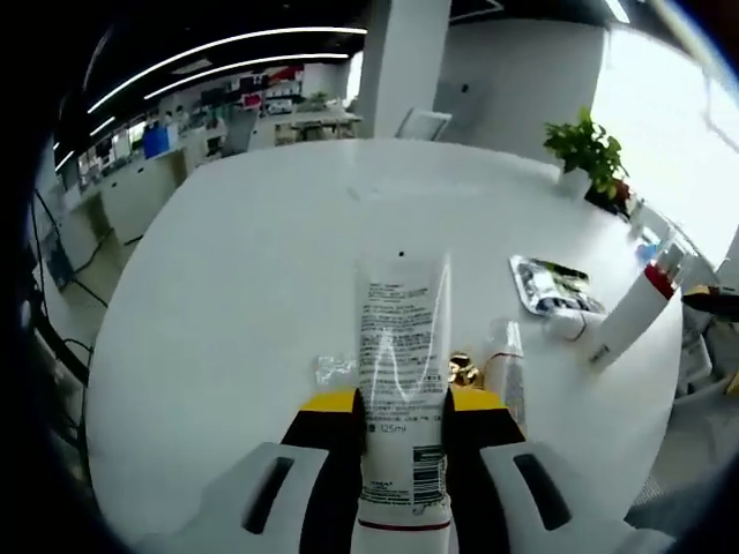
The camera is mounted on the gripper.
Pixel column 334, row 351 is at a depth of 18.8 centimetres.
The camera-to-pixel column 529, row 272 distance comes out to 29.3 centimetres.
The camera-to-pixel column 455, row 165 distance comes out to 66.3 centimetres.
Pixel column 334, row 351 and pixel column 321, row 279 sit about 8.6 centimetres from each other.
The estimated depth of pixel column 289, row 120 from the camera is 161.8 centimetres.
